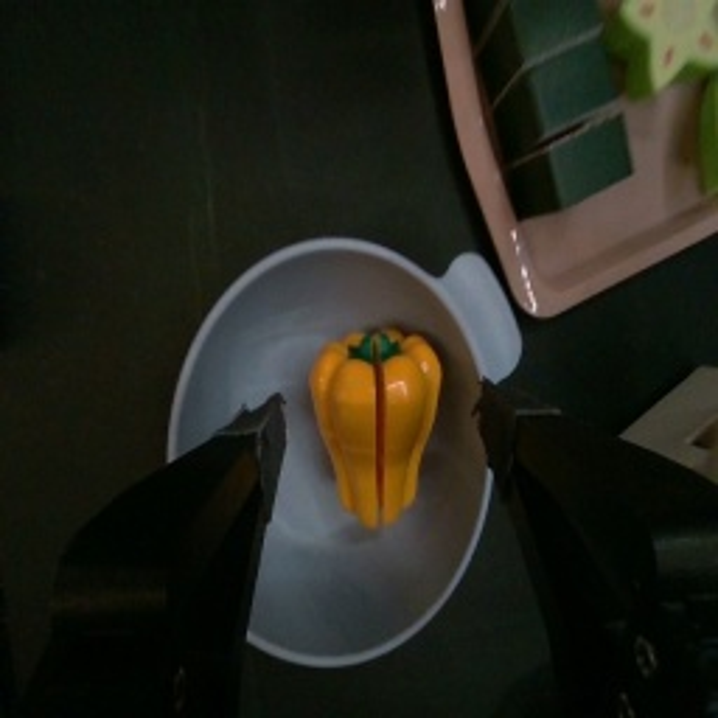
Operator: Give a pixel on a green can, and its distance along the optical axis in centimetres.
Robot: No green can in view
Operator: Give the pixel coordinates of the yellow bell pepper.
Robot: (380, 455)
